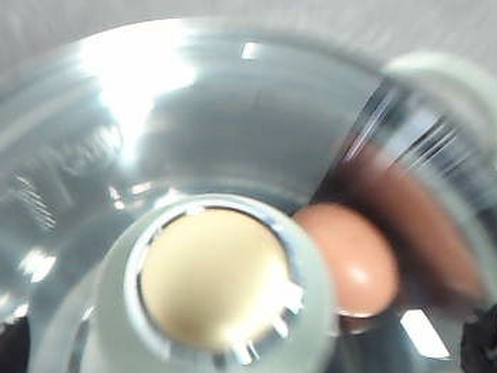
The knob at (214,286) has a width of 4 cm.
